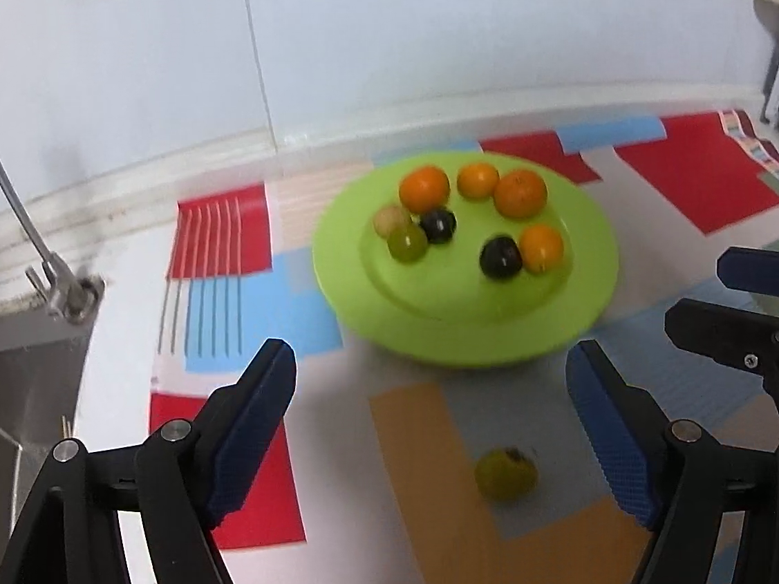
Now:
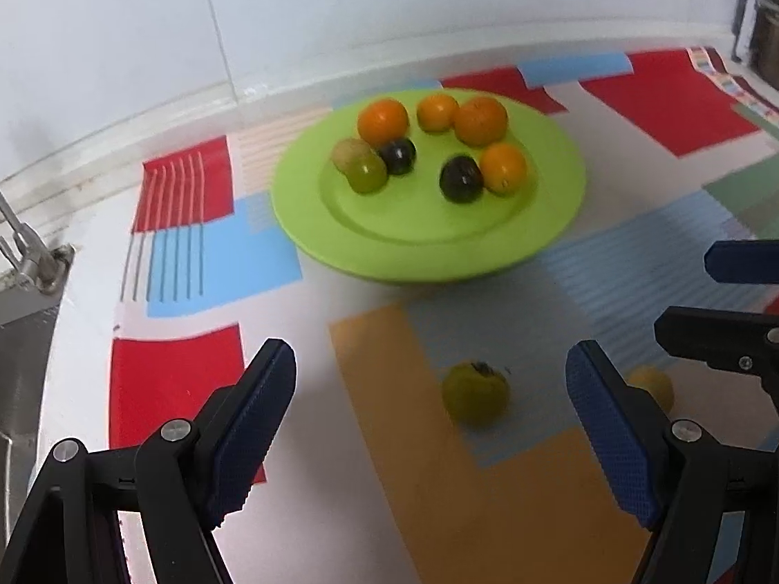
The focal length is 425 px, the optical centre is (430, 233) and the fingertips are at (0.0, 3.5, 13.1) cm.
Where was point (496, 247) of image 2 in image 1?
[532, 331]
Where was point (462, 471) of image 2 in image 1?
[487, 541]
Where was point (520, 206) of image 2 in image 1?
[555, 287]
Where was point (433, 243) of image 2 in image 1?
[471, 322]
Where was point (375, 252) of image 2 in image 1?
[414, 327]
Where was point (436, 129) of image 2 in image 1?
[476, 197]
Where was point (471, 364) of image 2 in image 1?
[504, 449]
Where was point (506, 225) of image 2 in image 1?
[542, 308]
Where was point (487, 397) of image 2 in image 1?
[516, 479]
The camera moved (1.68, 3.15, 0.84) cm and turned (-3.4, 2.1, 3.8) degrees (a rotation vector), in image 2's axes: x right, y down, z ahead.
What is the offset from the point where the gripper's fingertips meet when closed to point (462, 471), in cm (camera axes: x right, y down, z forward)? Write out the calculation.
In image 1: (487, 541)
Lens distortion: too large to triangulate
Estimated depth ~ 16.0 cm
Right of the camera ~ 1.4 cm
Down from the camera ~ 10.1 cm
Offset = (right, down, depth) - fingertips = (1.4, 10.1, 16.0) - (0.0, 3.5, 13.1) = (1.4, 6.6, 2.9) cm
Would closing now pinch that exact spot? no
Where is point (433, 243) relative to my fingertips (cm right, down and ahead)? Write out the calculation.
In image 1: (471, 322)
Lens distortion: small
With the camera's turn undone = (471, 322) rotated by (3.4, -2.1, -3.8) degrees = (460, 293)
Disparity in y = 293 - 243 = 50 px
Pixels from centre = 293 - 233 = 60 px
Depth = (focal length * move down - pixels from centre * move ahead) / disparity = (425 * 3.15 - 60 * 0.84) / 50 = (1338.75 - 50.4) / 50 = 1288.35 / 50 = 25.8 cm
Right of the camera = (x - centre x) * depth / focal length = (433 - 430) * 25.8 / 425 = 0.2 cm
Down from the camera = (y - centre y) * depth / focal length = (243 - 233) * 25.8 / 425 = 0.6 cm
Offset = (right, down, depth) - fingertips = (0.2, 0.6, 25.8) - (0.0, 3.5, 13.1) = (0.2, -2.9, 12.7) cm
Would closing now pinch that exact spot? no
